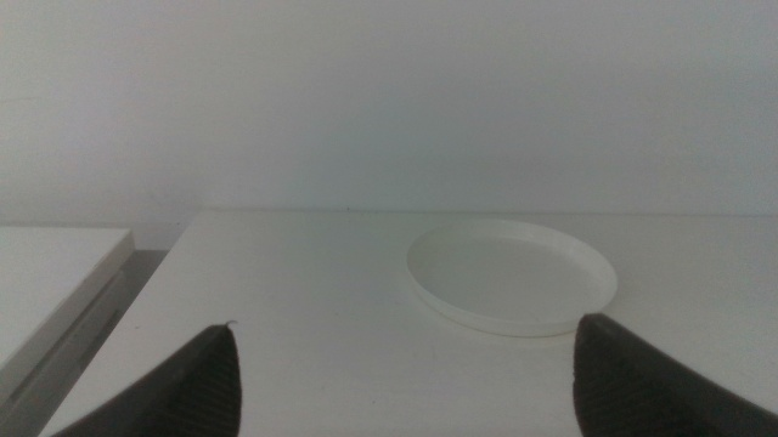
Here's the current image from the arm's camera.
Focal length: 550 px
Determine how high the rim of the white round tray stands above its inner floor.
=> Roughly 1.5 centimetres.
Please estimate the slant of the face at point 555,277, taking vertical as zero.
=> Roughly 90 degrees.
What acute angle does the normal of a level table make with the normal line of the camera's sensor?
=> Roughly 65 degrees.
